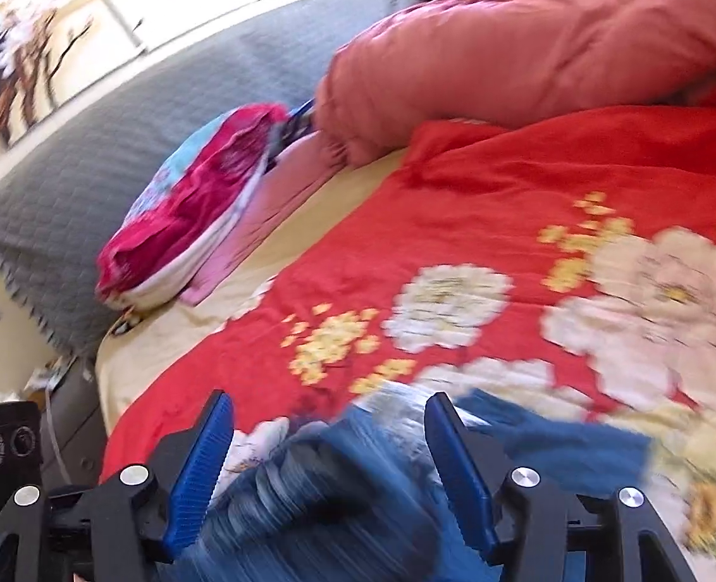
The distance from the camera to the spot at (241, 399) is 36.4 cm.
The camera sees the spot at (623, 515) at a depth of 5.6 cm.
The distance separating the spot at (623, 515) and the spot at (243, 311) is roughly 51.1 cm.
